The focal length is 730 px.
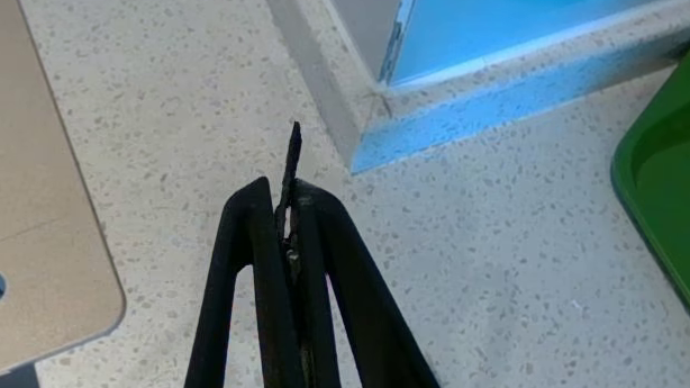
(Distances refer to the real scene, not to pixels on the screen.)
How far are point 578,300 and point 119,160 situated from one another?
22.7 cm

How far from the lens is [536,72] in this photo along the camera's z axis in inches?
14.14

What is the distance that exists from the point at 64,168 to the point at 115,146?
0.028 m

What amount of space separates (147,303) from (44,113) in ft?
0.382

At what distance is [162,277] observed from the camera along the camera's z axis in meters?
0.329

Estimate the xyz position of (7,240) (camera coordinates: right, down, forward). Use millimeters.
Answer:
(-160, 22, 322)

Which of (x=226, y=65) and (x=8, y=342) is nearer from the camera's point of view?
(x=8, y=342)

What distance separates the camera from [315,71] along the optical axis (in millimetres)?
365

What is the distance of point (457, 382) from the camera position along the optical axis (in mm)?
327

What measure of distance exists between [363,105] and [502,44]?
0.071m

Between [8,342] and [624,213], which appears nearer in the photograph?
[8,342]

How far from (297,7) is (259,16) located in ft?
0.164

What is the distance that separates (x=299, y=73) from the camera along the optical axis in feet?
1.266

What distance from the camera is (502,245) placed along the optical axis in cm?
36.0

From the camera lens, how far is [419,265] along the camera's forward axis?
1.146 feet

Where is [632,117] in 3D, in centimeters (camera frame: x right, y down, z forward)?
(14.2, -3.8, 40.1)

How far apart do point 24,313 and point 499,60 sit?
0.248 m

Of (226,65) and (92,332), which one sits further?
(226,65)

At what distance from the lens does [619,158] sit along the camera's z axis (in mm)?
376

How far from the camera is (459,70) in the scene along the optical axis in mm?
350

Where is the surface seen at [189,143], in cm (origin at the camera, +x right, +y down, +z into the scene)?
(-8.0, -2.5, 36.2)
